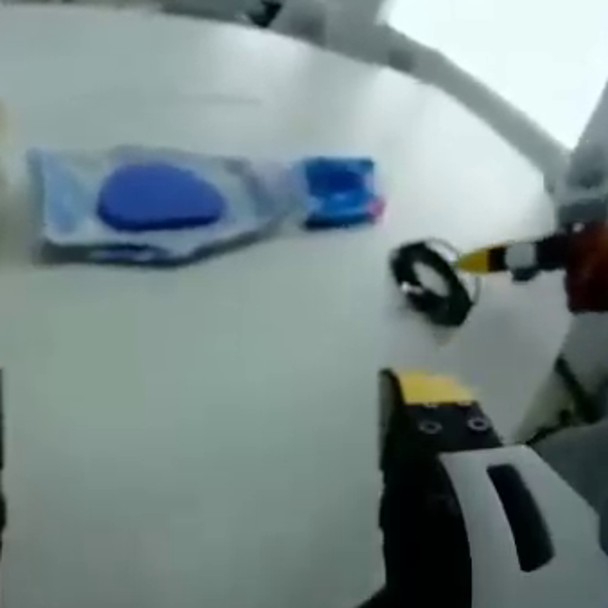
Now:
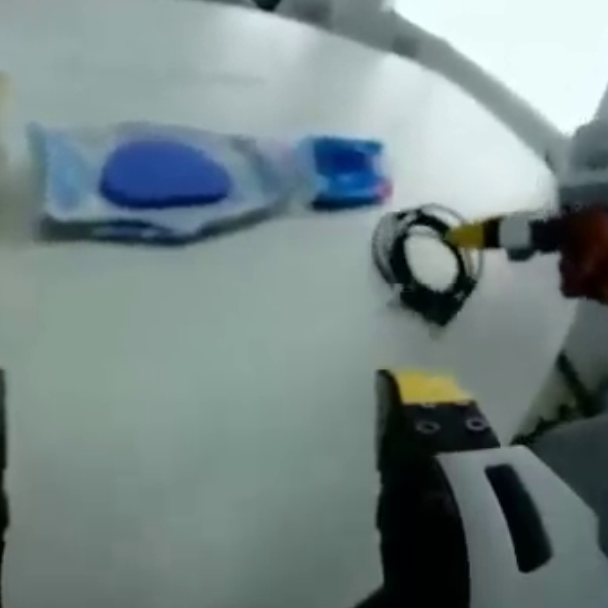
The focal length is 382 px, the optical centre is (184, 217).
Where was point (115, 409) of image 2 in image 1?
[113, 427]
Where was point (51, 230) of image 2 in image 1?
[49, 253]
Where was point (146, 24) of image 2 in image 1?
[141, 44]
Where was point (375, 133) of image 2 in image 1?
[369, 150]
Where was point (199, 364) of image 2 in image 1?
[194, 383]
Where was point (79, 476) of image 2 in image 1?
[79, 490]
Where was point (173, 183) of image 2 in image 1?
[168, 206]
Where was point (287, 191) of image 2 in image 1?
[280, 213]
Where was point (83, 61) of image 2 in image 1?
[79, 83]
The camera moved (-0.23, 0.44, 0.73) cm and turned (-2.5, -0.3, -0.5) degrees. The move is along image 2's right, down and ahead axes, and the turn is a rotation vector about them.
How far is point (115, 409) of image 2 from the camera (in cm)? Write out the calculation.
Same point in image 1: (113, 427)
Lens distortion: too large to triangulate
Depth by eye: about 17.4 cm
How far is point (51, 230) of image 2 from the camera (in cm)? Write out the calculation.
Same point in image 1: (49, 253)
Lens distortion: too large to triangulate
Depth by eye: about 24.9 cm
